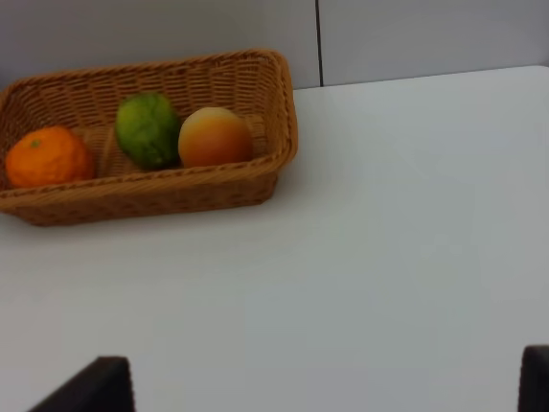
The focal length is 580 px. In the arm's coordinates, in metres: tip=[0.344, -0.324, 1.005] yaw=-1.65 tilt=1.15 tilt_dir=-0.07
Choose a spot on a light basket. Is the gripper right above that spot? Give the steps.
Light basket: at (143, 196)
Where the gripper would land: below the image
Error right in the image ≈ -0.143 m
Error up in the image ≈ 0.318 m
Image right, in the arm's axes = (cos(yaw), sin(yaw)) = (cos(-1.65), sin(-1.65)) = (-0.079, -0.997)
Image up, in the arm's axes = (-sin(yaw), cos(yaw)) = (0.997, -0.079)
Move = error right × image right + error up × image up = -0.143 × (-0.079, -0.997) + 0.318 × (0.997, -0.079) = (0.328, 0.117) m
Target = tip + move = (0.344, -0.324) + (0.328, 0.117) = (0.672, -0.207) m
Length of the move = √(0.328² + 0.117²) = 0.348 m
Lined up (within 0.02 m)? 0.348 ≥ 0.02, so no
